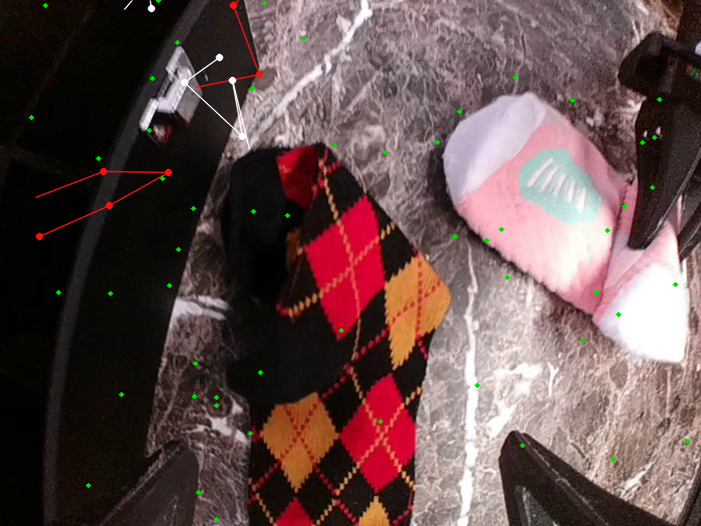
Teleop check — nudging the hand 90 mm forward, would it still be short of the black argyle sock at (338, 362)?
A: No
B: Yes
A: No
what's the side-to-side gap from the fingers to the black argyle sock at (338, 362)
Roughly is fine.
left 4 mm
